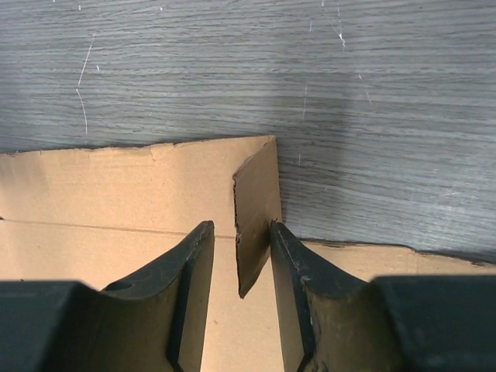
- How far must the arm move sideways so the gripper is aligned with the cardboard located at x=90, y=215, in cm?
- 11.2 cm left.
- What forward distance along the gripper's axis separates the fingertips from the cardboard located at x=90, y=215, in cm?
- 4.8 cm.
